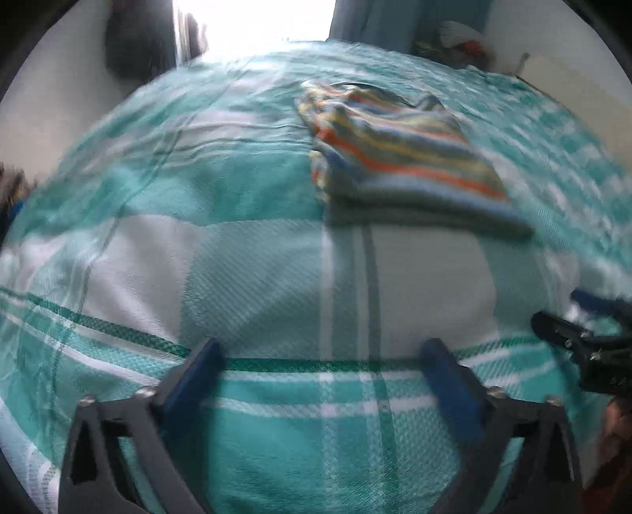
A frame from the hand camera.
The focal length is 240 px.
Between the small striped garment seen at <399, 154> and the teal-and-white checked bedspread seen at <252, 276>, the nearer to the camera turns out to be the teal-and-white checked bedspread.
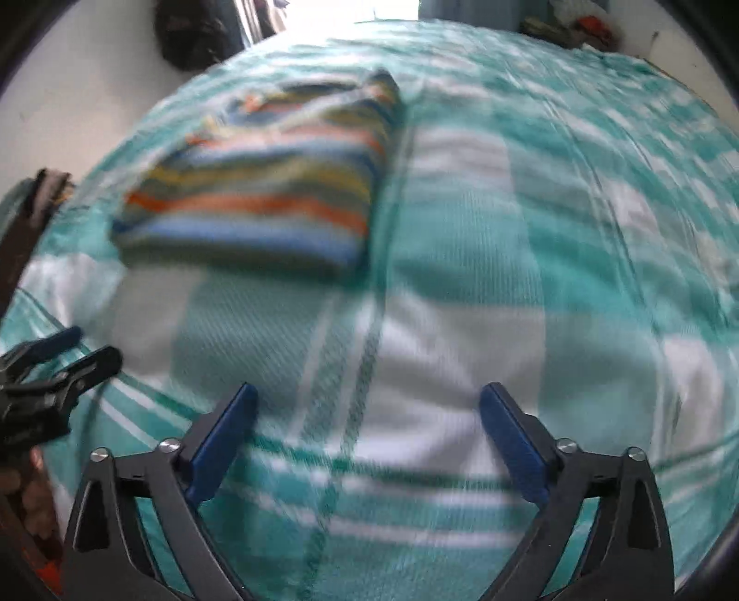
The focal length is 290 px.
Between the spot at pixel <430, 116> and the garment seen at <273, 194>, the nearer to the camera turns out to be the garment seen at <273, 194>.
